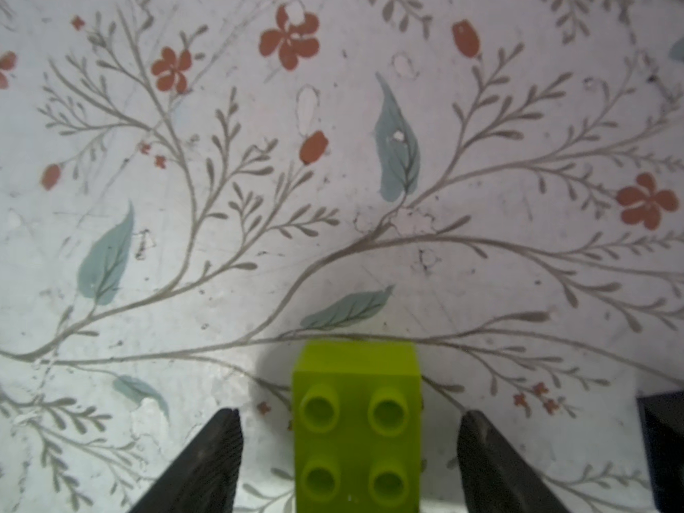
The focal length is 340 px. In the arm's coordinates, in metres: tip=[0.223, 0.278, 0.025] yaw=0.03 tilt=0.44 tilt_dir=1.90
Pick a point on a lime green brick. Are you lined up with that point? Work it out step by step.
Lime green brick: at (355, 382)
Spot straight below the gripper: (351, 432)
Gap right in the image ≈ 0.003 m
Gap up in the image ≈ 0.019 m
Image right, in the arm's axes = (cos(yaw), sin(yaw)) = (cos(0.03), sin(0.03)) = (1.000, 0.030)
Image up, in the arm's axes = (-sin(yaw), cos(yaw)) = (-0.030, 1.000)
Move = gap right * image right + gap up * image up = 0.003 * (1.000, 0.030) + 0.019 * (-0.030, 1.000) = (0.002, 0.019) m
New position = tip + move = (0.223, 0.278) + (0.002, 0.019) = (0.225, 0.297) m
Length of the move = sqrt(0.002^2 + 0.019^2) = 0.019 m
Lined up (within 0.02 m)? 0.019 < 0.02, so yes
